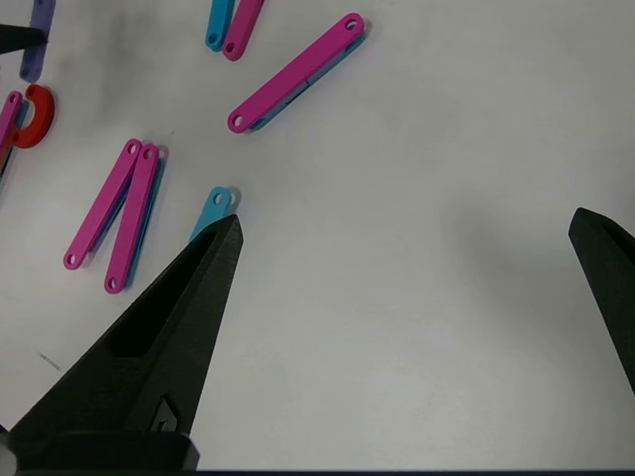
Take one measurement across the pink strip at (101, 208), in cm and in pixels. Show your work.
Physical size ~ 13.0 cm
Edges: (68, 269), (139, 140)
Size in pixels = sqrt((139 - 68)**2 + (269 - 140)**2) = 147 px
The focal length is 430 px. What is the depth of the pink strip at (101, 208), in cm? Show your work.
Distance from the camera = focal length * physical size / size in pixels = 430 * 13.0 / 147 = 38.0 cm
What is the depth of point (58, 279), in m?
0.394
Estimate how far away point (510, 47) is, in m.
0.285
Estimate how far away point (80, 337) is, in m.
0.372
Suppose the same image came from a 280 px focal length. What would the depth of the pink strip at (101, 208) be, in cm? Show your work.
Distance from the camera = focal length * physical size / size in pixels = 280 * 13.0 / 147 = 24.8 cm
